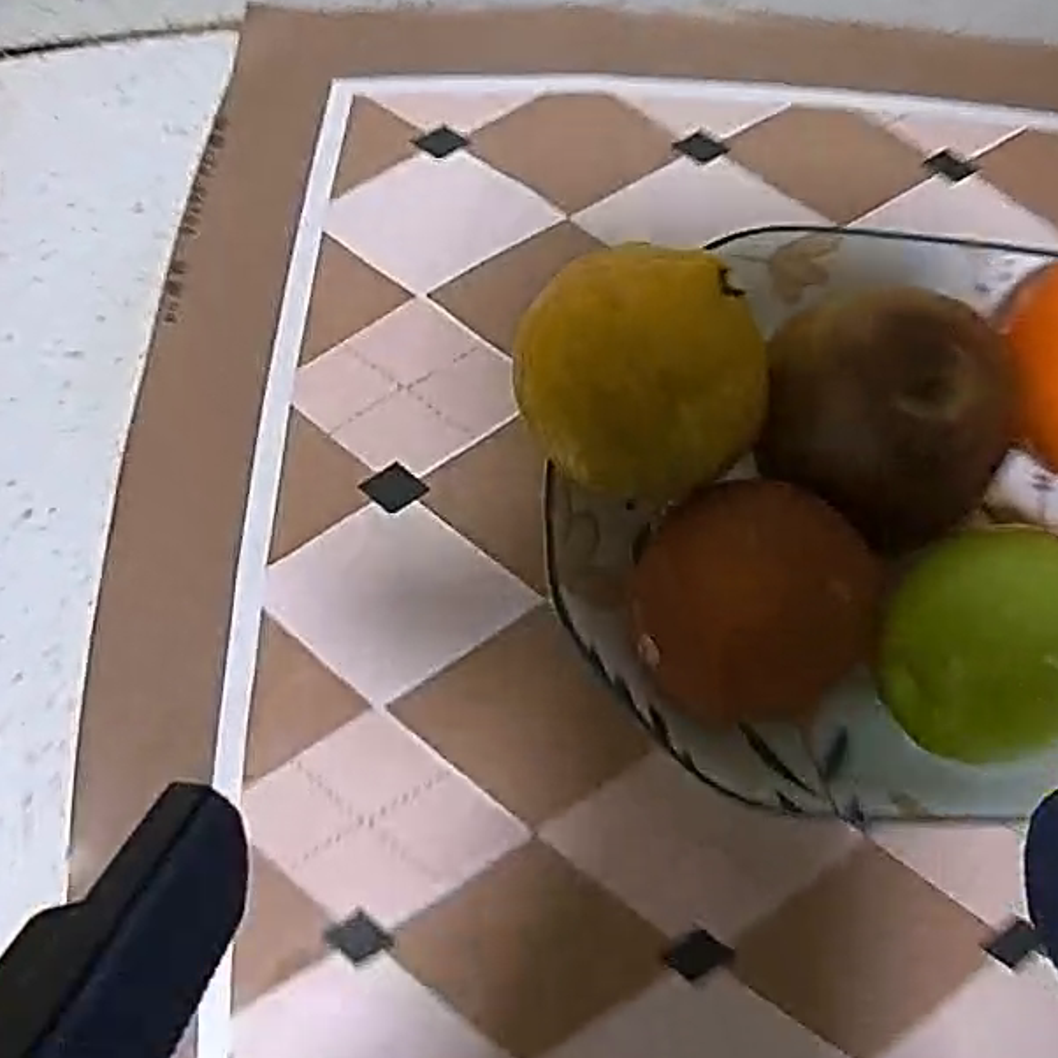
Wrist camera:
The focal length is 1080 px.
Is the left half of the image free of the dark red apple?
(1) yes
(2) no
(1) yes
Which way, left or right, would the dark red apple travel in the picture if someone kicked it straight at the yellow citrus?
(1) right
(2) left
(2) left
